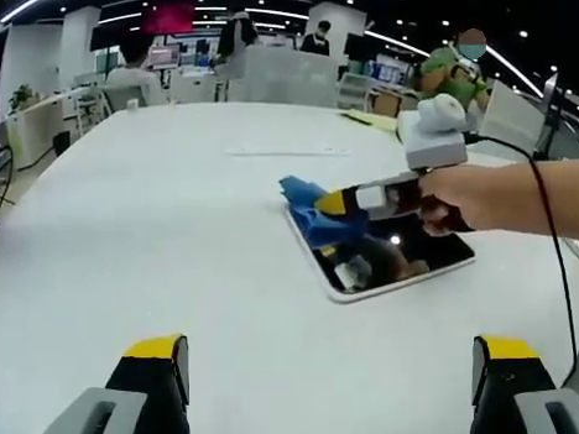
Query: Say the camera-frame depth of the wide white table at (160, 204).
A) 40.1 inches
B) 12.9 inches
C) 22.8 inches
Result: B
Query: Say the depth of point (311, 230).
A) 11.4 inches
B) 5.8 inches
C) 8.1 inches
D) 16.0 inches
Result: A
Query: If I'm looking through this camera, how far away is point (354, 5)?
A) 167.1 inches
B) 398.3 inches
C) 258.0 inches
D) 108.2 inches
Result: A
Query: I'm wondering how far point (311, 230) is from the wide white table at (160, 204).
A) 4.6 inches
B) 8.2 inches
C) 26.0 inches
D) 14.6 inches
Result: B
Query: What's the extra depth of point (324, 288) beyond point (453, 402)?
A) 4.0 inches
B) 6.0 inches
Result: A
